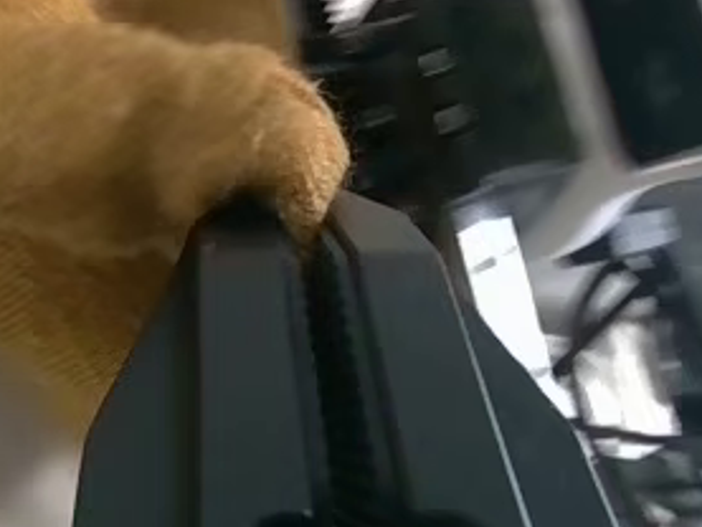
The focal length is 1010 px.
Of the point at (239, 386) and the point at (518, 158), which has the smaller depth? The point at (239, 386).
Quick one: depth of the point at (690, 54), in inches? 5.4in.
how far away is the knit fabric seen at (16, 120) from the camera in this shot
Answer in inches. 3.3in.
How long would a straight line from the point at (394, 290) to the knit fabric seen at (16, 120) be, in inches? 1.5in.
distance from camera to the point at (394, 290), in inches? 3.0in.
